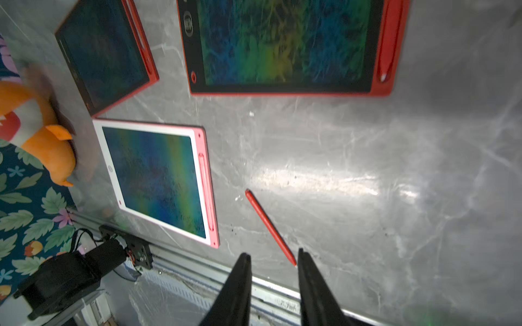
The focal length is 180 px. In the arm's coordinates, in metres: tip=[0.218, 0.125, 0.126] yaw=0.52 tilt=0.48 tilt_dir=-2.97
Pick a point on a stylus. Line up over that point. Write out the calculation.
Stylus: pixel (249, 195)
Going straight down, the gripper lands at: (314, 178)
Error right in the picture ≈ -0.082 m
Error up in the picture ≈ -0.036 m
Picture right, in the arm's axes = (cos(yaw), sin(yaw)) = (cos(0.52), sin(0.52)) = (0.868, 0.497)
Picture up, in the arm's axes = (-sin(yaw), cos(yaw)) = (-0.497, 0.868)
Move = error right * picture right + error up * picture up = -0.082 * (0.868, 0.497) + (-0.036) * (-0.497, 0.868) = (-0.053, -0.072) m
Goal = tip + move = (0.218, 0.125) + (-0.053, -0.072) = (0.165, 0.053) m
Distance to move = sqrt((-0.053)^2 + (-0.072)^2) = 0.089 m
Lined up before moving (within 0.02 m)? 0.089 >= 0.02, so no
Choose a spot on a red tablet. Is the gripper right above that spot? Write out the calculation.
Red tablet: pixel (100, 35)
Going straight down, the gripper lands at: (314, 178)
Error right in the picture ≈ -0.338 m
Error up in the picture ≈ 0.162 m
Picture right, in the arm's axes = (cos(yaw), sin(yaw)) = (cos(0.52), sin(0.52)) = (0.868, 0.497)
Picture up, in the arm's axes = (-sin(yaw), cos(yaw)) = (-0.497, 0.868)
Move = error right * picture right + error up * picture up = -0.338 * (0.868, 0.497) + 0.162 * (-0.497, 0.868) = (-0.374, -0.027) m
Goal = tip + move = (0.218, 0.125) + (-0.374, -0.027) = (-0.156, 0.098) m
Distance to move = sqrt((-0.374)^2 + (-0.027)^2) = 0.375 m
Lined up (within 0.02 m)? 0.375 >= 0.02, so no
